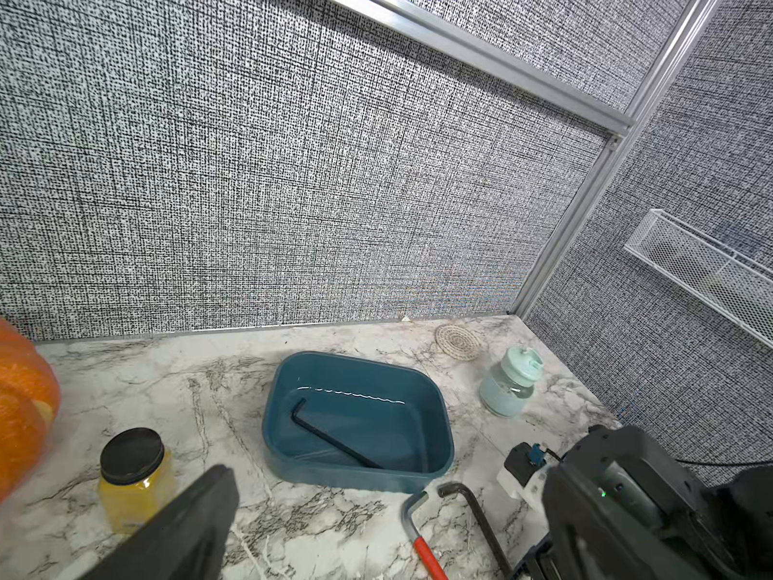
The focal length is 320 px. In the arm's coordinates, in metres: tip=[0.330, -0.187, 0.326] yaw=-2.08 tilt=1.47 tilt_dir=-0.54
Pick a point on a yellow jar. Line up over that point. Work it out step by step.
Yellow jar: pixel (137, 478)
Where the gripper would land: below the picture
Error right in the picture ~ -0.145 m
Error up in the picture ~ 0.096 m
Picture right, in the arm's axes = (cos(yaw), sin(yaw)) = (cos(-2.08), sin(-2.08)) = (-0.487, -0.873)
Picture up, in the arm's axes = (-sin(yaw), cos(yaw)) = (0.873, -0.487)
Move = error right * picture right + error up * picture up = -0.145 * (-0.487, -0.873) + 0.096 * (0.873, -0.487) = (0.154, 0.080) m
Target = tip + move = (0.330, -0.187) + (0.154, 0.080) = (0.484, -0.107) m
Distance to move = sqrt(0.154**2 + 0.080**2) = 0.174 m
Already lined up (within 0.02 m)? 0.174 >= 0.02, so no
